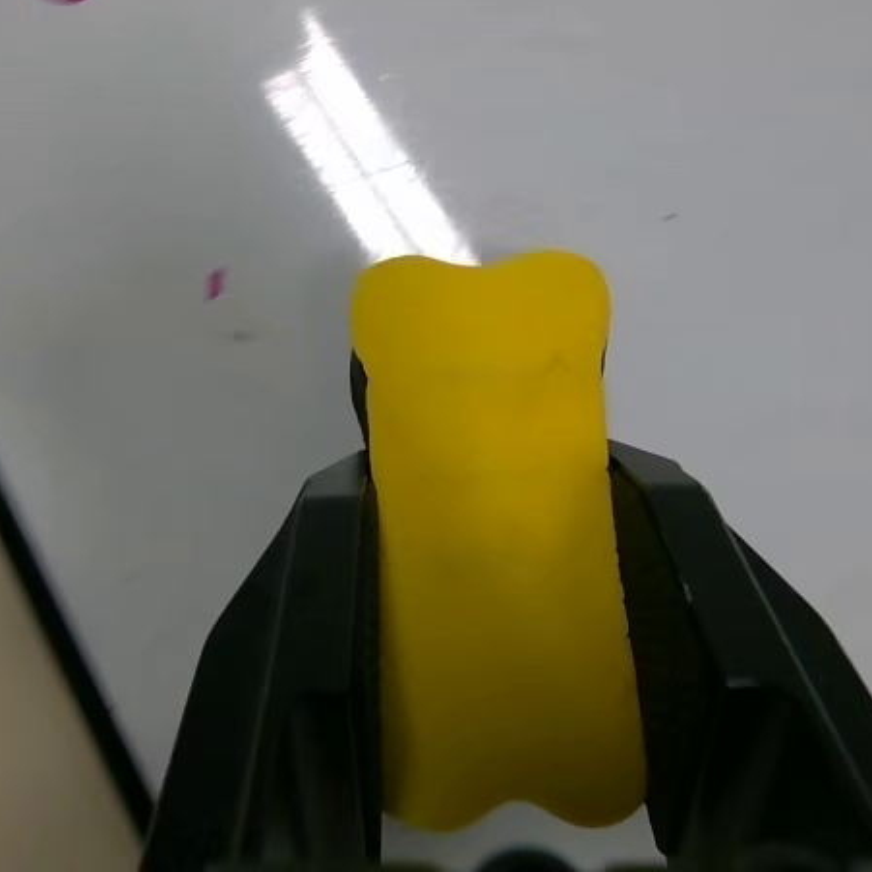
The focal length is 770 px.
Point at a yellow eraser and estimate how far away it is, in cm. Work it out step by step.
Location: (494, 526)
Endpoints: (479, 268), (517, 802)
Span in the image = √((517 − 479)² + (802 − 268)²) = 535 px
Real span ≈ 5.8 cm
Depth = focal length × real span ÷ span in the image = 770 × 5.8 ÷ 535 = 8.3 cm
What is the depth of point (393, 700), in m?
0.07
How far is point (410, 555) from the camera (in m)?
0.08
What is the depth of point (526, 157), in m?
0.13
